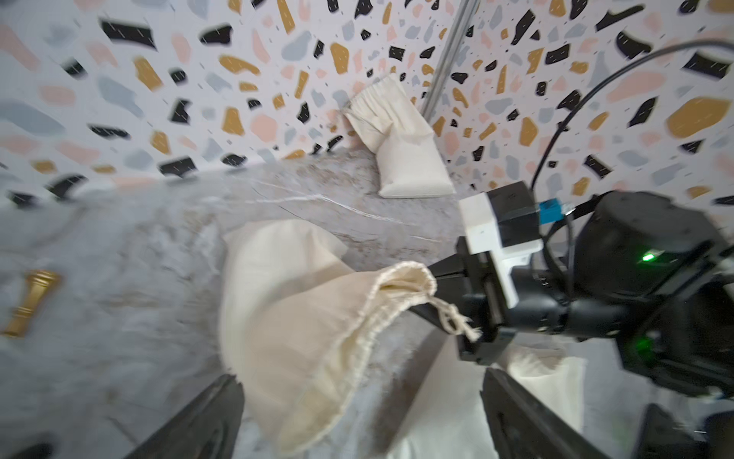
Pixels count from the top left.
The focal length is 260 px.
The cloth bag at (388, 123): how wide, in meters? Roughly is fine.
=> 0.14 m.
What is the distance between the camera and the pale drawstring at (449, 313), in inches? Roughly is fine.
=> 8 in.
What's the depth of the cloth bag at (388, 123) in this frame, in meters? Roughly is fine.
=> 0.61 m.
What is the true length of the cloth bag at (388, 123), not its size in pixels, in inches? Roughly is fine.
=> 11 in.
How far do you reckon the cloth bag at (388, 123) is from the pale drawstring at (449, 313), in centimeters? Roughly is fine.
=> 50 cm.
